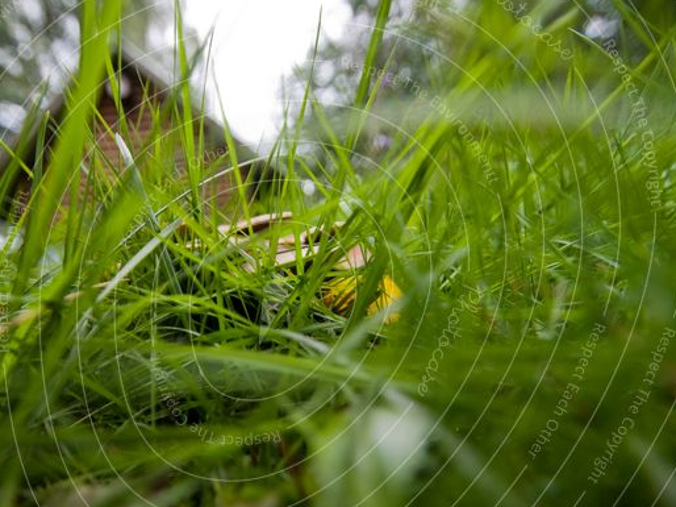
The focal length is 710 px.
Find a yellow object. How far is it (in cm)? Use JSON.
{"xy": [347, 295], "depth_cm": 37.7}
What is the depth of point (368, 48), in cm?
36.5
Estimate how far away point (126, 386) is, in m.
0.29
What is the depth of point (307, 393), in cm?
27.5
